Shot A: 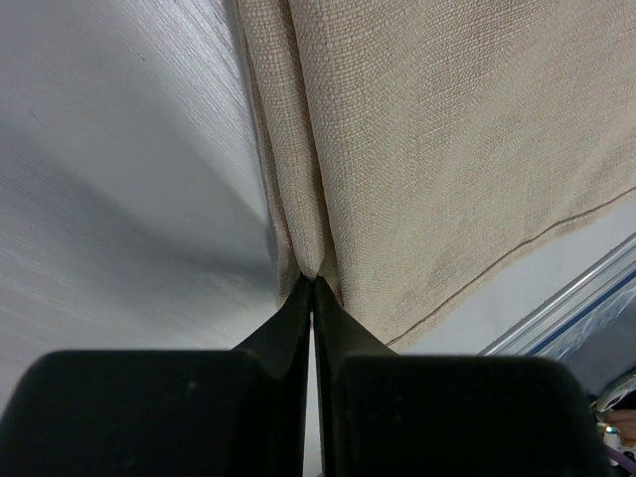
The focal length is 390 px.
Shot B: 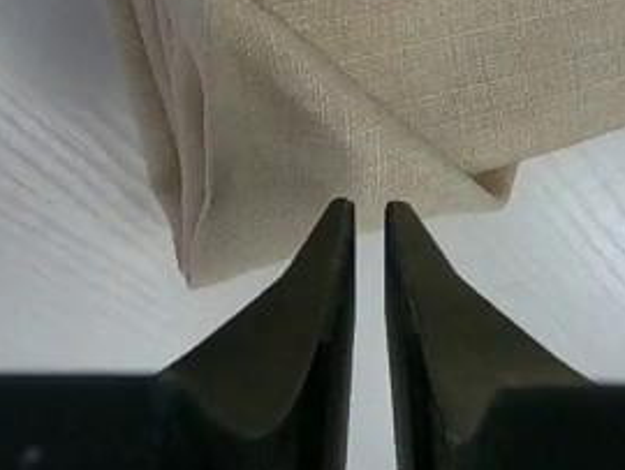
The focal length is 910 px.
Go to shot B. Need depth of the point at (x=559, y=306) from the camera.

0.24 meters

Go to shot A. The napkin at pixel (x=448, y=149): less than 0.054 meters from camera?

No

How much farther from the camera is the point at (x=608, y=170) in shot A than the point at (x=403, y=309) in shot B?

0.10 meters

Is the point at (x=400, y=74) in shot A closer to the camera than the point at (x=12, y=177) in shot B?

Yes

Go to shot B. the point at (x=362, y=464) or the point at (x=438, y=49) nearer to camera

The point at (x=438, y=49)

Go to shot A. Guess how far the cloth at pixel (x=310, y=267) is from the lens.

0.14 meters

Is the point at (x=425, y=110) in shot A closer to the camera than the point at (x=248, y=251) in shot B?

Yes

